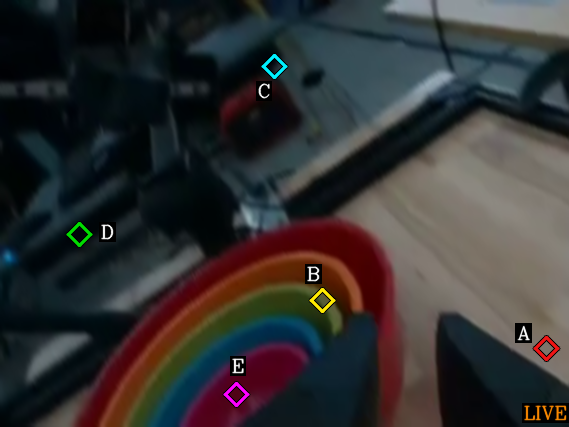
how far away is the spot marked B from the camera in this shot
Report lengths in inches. 14.8 inches
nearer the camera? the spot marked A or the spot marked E the spot marked A
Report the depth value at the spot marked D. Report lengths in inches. 41.9 inches
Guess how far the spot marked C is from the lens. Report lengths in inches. 41.3 inches
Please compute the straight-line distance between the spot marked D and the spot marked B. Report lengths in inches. 31.5 inches
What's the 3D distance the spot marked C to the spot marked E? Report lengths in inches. 30.2 inches
